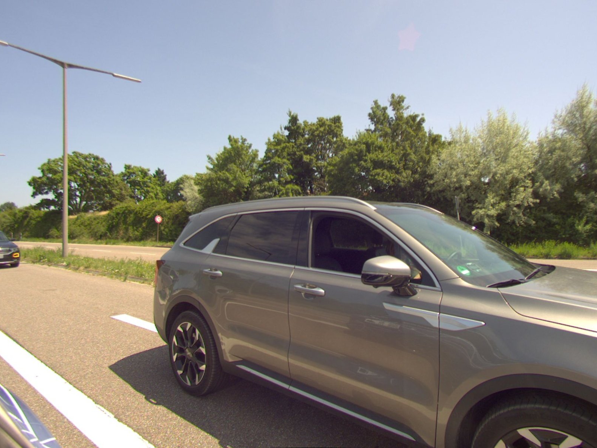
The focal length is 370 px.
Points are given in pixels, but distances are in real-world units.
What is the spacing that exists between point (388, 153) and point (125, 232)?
31.6m

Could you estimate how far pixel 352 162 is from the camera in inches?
902

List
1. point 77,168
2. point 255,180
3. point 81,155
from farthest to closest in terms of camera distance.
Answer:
1. point 81,155
2. point 77,168
3. point 255,180

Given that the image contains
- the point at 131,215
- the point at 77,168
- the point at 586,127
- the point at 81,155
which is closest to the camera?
the point at 586,127

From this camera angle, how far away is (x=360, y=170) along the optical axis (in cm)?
2246

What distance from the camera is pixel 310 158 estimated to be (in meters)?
34.1

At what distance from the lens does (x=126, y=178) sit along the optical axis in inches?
3207

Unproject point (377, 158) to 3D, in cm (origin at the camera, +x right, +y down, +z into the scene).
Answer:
(479, -384, 2238)

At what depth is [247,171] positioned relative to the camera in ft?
100.0

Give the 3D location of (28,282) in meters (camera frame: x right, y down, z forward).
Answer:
(-7.98, 1.68, 11.34)

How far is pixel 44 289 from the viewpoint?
9.86 meters

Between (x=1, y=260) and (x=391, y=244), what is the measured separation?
17.7 m

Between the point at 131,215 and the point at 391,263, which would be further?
the point at 131,215

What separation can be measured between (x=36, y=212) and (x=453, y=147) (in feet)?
238

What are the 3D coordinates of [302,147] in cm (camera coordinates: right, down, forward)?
(33, -597, 2985)

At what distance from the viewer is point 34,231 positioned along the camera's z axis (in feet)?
211

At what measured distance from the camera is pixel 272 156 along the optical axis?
29.2 m

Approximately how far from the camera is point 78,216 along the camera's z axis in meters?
59.9

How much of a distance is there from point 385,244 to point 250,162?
28.1m

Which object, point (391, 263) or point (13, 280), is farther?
point (13, 280)

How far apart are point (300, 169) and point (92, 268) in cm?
1880

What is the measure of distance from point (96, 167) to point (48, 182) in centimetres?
674

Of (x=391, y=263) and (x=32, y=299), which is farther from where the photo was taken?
(x=32, y=299)
